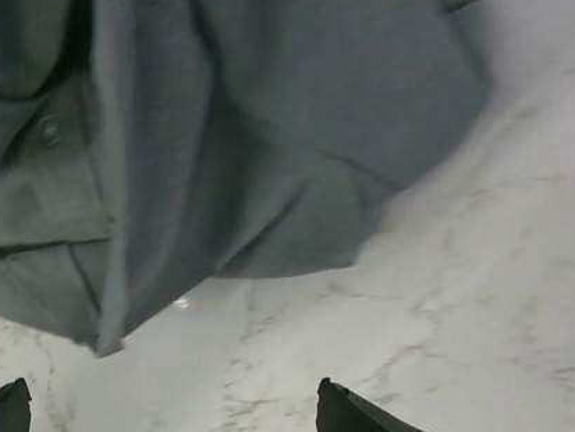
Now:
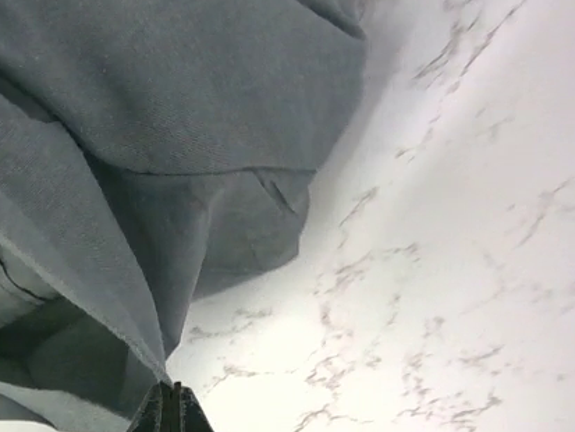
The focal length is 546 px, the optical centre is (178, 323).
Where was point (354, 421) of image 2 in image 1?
[449, 363]
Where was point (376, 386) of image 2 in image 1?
[482, 327]
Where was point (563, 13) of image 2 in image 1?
out of view
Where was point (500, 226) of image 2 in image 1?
out of view
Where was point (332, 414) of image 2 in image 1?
[428, 352]
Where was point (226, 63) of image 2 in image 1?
out of view
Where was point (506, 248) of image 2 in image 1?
out of view
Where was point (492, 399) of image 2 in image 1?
out of view
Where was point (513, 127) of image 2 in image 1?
out of view
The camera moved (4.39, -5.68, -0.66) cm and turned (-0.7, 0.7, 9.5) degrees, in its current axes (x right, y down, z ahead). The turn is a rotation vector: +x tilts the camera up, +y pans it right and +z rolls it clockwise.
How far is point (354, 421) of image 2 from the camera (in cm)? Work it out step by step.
Same point in image 1: (449, 363)
Lens distortion: small
Without the rotation = (449, 363) rotated by (0.7, -0.7, -9.5) degrees = (443, 312)
Parallax in y = 312 - 421 = -109 px
Pixels from centre = 312 - 323 = -11 px
Depth = (focal length * move down - pixels from centre * move ahead) / parallax = (546 * (-5.68) - (-11) * (-0.66)) / (-109) = (-3101.28 - 7.26) / (-109) = -3108.54 / (-109) = 28.5 cm
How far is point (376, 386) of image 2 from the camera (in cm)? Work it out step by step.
Same point in image 1: (482, 327)
Lens distortion: small
Without the rotation = (482, 327) rotated by (0.7, -0.7, -9.5) degrees = (469, 271)
Parallax in y = 271 - 386 = -115 px
Pixels from centre = 271 - 323 = -52 px
Depth = (focal length * move down - pixels from centre * move ahead) / parallax = (546 * (-5.68) - (-52) * (-0.66)) / (-115) = (-3101.28 - 34.32) / (-115) = -3135.6 / (-115) = 27.3 cm
